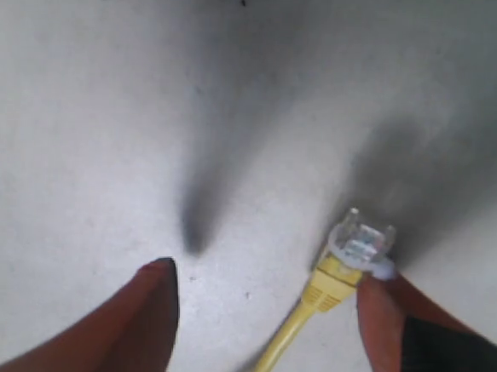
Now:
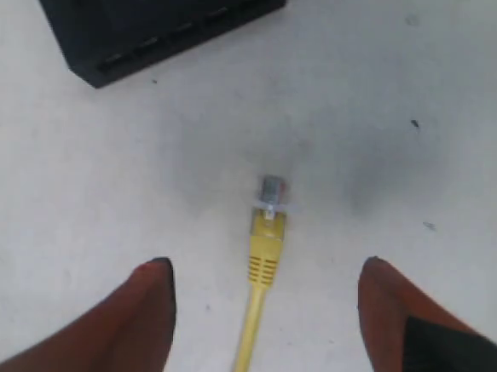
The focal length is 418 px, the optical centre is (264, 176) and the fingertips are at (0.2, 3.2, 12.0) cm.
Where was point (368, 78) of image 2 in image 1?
out of view
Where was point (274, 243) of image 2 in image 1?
[344, 288]
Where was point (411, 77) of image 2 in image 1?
out of view
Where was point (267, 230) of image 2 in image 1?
[341, 274]
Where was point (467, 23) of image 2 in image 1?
out of view
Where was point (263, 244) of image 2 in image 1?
[331, 284]
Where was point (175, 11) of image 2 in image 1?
out of view
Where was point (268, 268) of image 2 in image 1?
[329, 302]
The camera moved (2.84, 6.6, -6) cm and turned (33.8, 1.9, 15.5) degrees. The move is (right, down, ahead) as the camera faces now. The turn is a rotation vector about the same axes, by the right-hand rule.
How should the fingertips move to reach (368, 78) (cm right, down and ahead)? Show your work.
In image 1: out of view, so can't triangulate
Estimated depth ≈ 16.4 cm
Right of the camera = (x − centre x) × depth / focal length = (368 − 264) × 16.4 / 418 = 4.1 cm
Down from the camera = (y − centre y) × depth / focal length = (78 − 176) × 16.4 / 418 = -3.8 cm
From the fingertips = (right, down, depth) − fingertips = (4.1, -3.8, 16.4) − (0.2, 3.2, 12.0) = (3.9, -7.0, 4.4) cm
Would the fingertips close on that exact spot? no
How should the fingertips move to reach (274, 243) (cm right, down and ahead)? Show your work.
In image 1: (344, 288)
Lens distortion: small
Without the rotation = (344, 288) rotated by (-33.8, -1.9, -15.5) degrees = (442, 603)
Parallax in y = 603 − 243 = 360 px
Pixels from centre = 603 − 176 = 427 px
Depth = (focal length × move down − pixels from centre × move ahead) / parallax = (418 × 6.6 − 427 × (-6)) / 360 = (2758.8 − (-2562)) / 360 = 5320.8 / 360 = 14.8 cm
Right of the camera = (x − centre x) × depth / focal length = (274 − 264) × 14.8 / 418 = 0.4 cm
Down from the camera = (y − centre y) × depth / focal length = (243 − 176) × 14.8 / 418 = 2.4 cm
From the fingertips = (right, down, depth) − fingertips = (0.4, 2.4, 14.8) − (0.2, 3.2, 12.0) = (0.2, -0.8, 2.8) cm
Would the fingertips close on that exact spot? no
